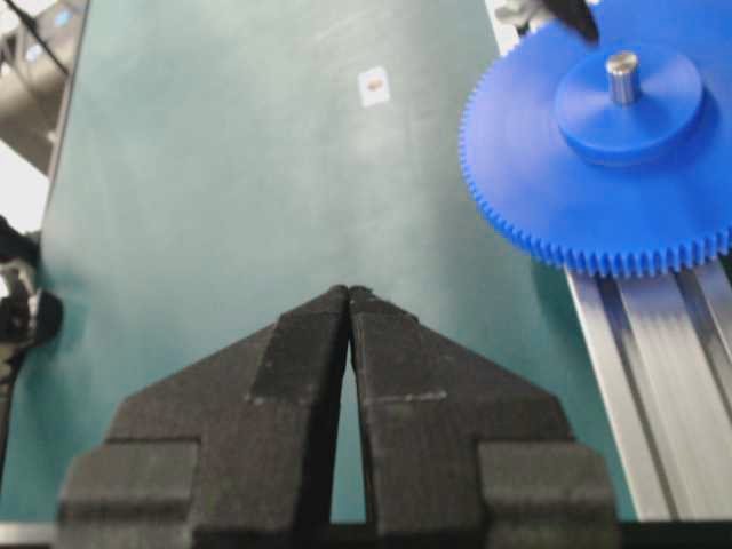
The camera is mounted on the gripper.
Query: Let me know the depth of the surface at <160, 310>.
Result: 437 mm
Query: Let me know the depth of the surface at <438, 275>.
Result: 371 mm
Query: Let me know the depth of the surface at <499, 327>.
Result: 343 mm
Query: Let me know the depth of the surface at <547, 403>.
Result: 93 mm
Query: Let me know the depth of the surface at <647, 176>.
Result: 284 mm
